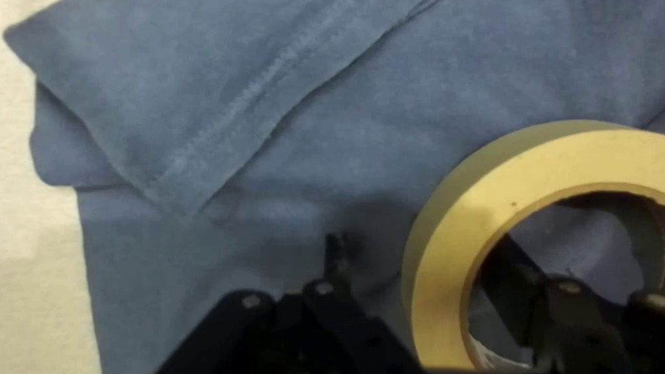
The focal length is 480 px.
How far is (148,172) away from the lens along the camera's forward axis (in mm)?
157

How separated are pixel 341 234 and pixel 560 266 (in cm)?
7.9

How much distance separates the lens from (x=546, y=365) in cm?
10.7

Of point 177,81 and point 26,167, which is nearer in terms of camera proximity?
point 177,81

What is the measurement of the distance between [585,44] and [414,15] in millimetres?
57

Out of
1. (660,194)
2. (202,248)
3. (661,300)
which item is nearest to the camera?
(661,300)

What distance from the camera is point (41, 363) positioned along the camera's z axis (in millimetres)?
202

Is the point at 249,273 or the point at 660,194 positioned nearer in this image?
the point at 660,194

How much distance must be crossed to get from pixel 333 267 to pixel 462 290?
0.147 ft

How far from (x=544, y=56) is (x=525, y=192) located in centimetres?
4.9

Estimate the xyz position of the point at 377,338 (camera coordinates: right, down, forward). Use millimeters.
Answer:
(9, 31, 97)

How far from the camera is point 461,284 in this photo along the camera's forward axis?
0.154m

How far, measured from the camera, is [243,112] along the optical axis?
15.5cm

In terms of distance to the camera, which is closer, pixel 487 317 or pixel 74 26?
pixel 74 26

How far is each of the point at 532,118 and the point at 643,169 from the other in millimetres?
38

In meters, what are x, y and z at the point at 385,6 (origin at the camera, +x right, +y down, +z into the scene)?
(0.016, -0.056, 0.151)

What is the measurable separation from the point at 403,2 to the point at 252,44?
4.8 centimetres

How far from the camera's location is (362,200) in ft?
0.567

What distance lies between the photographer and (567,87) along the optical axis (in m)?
0.163

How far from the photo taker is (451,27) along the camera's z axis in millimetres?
157

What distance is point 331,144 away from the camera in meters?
0.166

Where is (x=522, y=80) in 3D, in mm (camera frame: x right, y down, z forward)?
(63, -35, 162)

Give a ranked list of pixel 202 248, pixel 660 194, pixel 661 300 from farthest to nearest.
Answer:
1. pixel 202 248
2. pixel 660 194
3. pixel 661 300
